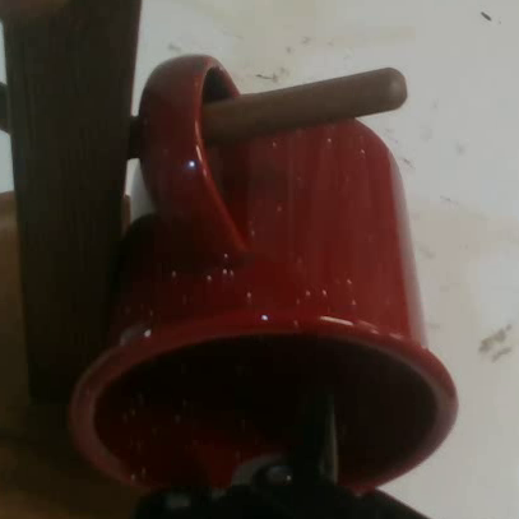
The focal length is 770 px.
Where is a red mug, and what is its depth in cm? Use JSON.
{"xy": [265, 296], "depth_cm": 18.3}
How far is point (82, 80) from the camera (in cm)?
14.9
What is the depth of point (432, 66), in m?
0.457
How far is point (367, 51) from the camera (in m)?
0.445
